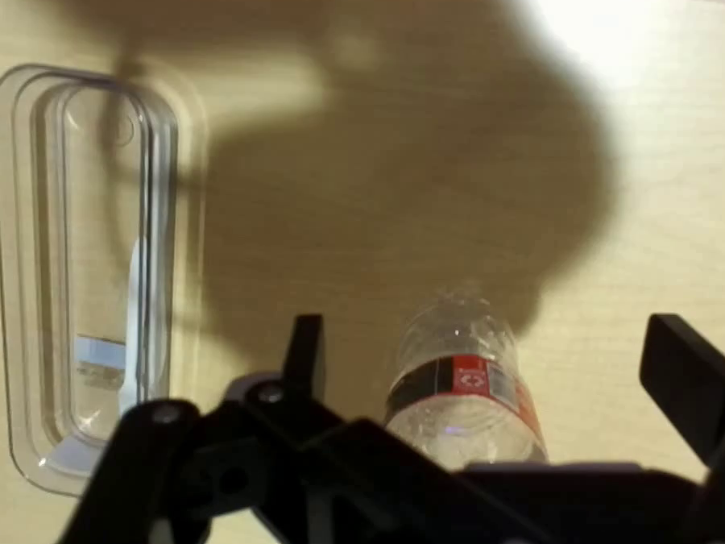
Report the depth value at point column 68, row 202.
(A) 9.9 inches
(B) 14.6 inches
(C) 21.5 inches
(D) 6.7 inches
B
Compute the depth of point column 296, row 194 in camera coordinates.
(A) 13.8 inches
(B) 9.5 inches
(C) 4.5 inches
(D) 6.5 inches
A
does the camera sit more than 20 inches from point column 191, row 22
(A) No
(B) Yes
A
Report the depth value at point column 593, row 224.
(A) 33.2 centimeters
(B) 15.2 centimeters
A
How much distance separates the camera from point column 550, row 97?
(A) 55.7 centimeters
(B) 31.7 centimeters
B
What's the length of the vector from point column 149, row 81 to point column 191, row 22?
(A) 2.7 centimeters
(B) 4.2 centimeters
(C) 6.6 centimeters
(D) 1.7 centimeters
B
